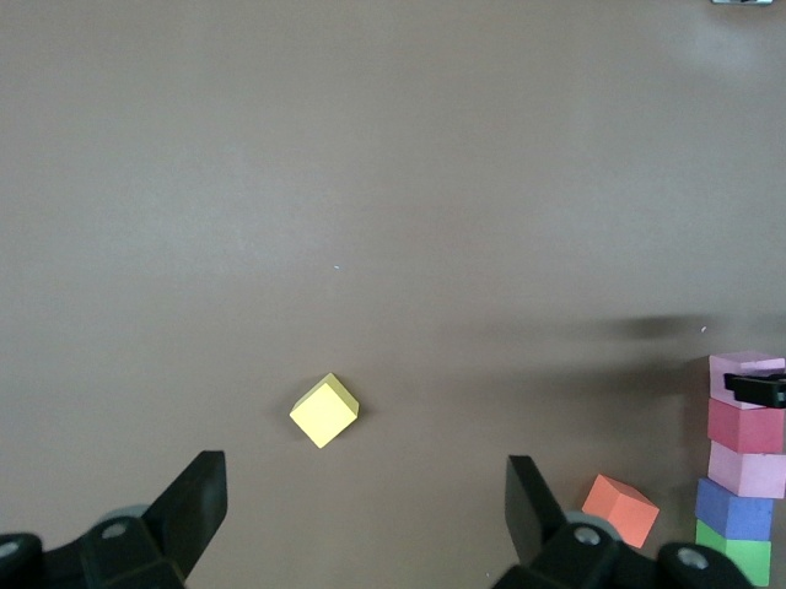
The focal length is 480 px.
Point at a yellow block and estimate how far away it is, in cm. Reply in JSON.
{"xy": [326, 410], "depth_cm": 60.3}
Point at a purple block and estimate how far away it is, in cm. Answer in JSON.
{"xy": [738, 518], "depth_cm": 63.6}
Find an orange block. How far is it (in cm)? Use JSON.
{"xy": [615, 502], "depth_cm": 62.6}
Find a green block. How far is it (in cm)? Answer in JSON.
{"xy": [752, 555], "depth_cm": 64.1}
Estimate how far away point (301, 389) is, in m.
0.660
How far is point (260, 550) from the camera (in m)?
0.677
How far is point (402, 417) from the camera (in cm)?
66.7
